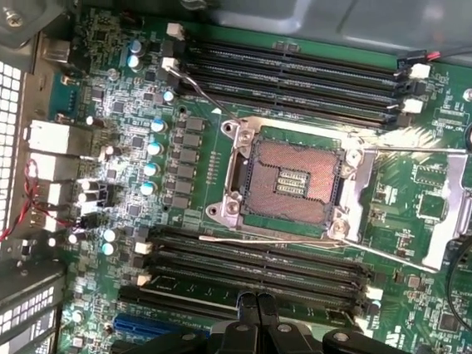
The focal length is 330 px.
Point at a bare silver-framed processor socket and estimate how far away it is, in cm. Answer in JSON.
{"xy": [291, 179], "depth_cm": 21.4}
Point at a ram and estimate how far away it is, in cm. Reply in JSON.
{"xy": [207, 291], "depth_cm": 20.7}
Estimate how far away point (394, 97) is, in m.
0.20
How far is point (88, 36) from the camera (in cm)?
21.8
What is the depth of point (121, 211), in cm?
22.5
